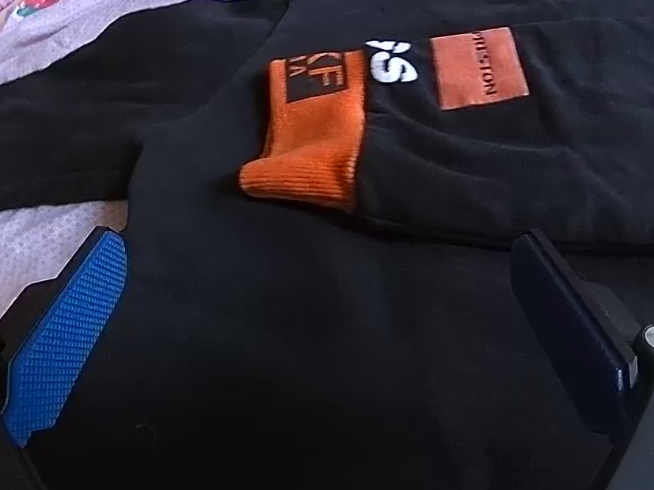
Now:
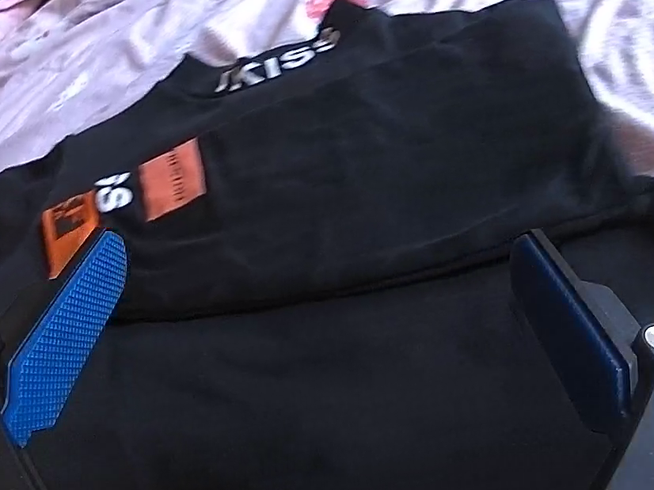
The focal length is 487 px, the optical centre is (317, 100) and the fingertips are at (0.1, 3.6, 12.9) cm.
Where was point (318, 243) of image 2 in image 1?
out of view
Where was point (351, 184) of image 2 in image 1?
out of view
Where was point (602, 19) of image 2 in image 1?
out of view
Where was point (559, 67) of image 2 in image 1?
out of view
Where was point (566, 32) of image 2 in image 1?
out of view
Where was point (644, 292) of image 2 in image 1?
out of view
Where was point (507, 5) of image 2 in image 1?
out of view
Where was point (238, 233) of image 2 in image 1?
[591, 156]
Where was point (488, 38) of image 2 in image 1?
out of view
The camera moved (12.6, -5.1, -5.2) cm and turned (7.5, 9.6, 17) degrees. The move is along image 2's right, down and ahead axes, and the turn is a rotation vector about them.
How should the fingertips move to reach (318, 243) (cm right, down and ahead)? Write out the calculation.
Match in image 1: out of view, so can't triangulate
Depth by eye ≈ 22.1 cm
Right of the camera ≈ 0.0 cm
Down from the camera ≈ 6.7 cm
From the fingertips = (right, down, depth) − fingertips = (0.0, 6.7, 22.1) − (0.1, 3.6, 12.9) = (-0.1, 3.1, 9.2) cm
Between the fingers? no
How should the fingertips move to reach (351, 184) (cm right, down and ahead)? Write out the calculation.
Match in image 1: out of view, so can't triangulate
Depth by eye ≈ 24.1 cm
Right of the camera = (x − centre x) × depth / focal length = (351 − 317) × 24.1 / 487 = 1.7 cm
Down from the camera = (y − centre y) × depth / focal length = (184 − 100) × 24.1 / 487 = 4.2 cm
From the fingertips = (right, down, depth) − fingertips = (1.7, 4.2, 24.1) − (0.1, 3.6, 12.9) = (1.6, 0.6, 11.2) cm
Between the fingers? no
